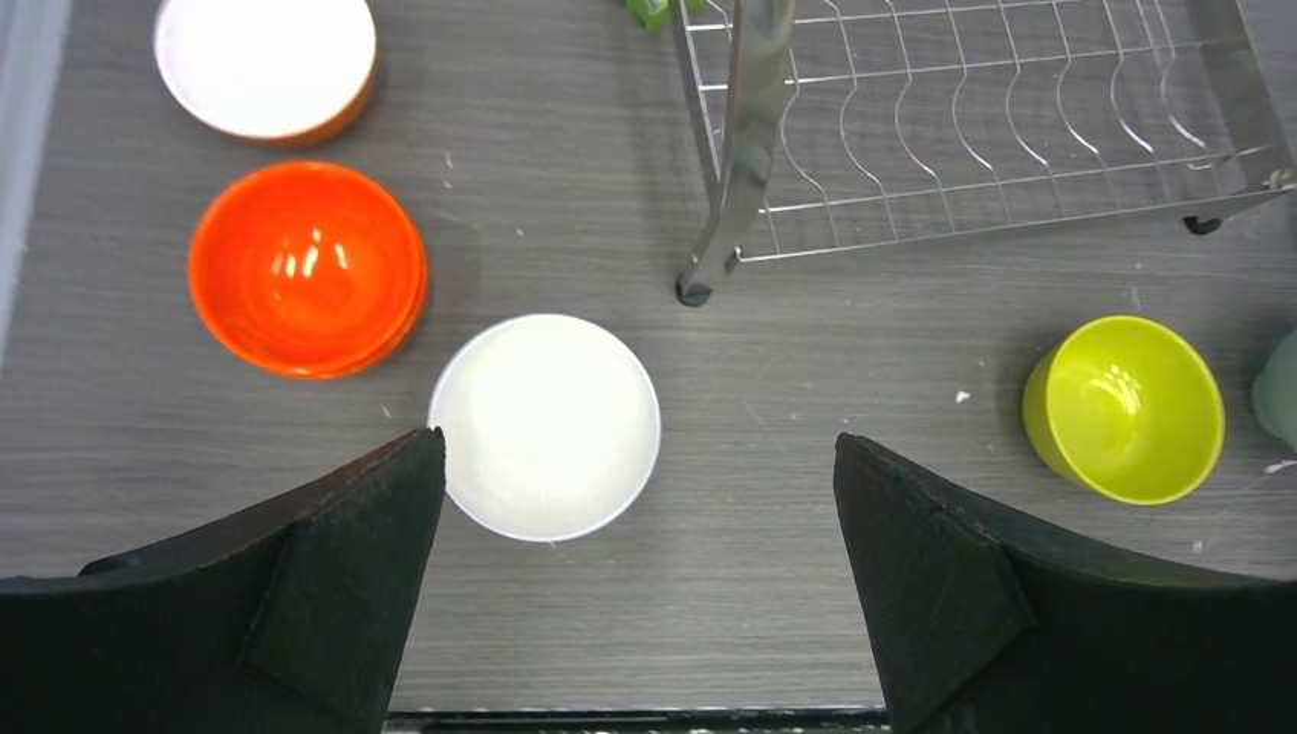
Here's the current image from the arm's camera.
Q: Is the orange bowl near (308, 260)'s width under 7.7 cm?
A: nope
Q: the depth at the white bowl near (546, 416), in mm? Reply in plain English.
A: Measured from the camera, the white bowl near (546, 416) is 344 mm away.
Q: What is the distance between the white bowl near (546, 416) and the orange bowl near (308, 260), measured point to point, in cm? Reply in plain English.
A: Between the white bowl near (546, 416) and the orange bowl near (308, 260), the distance is 15.9 cm.
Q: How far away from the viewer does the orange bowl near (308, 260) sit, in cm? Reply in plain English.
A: The orange bowl near (308, 260) is at a depth of 36.0 cm.
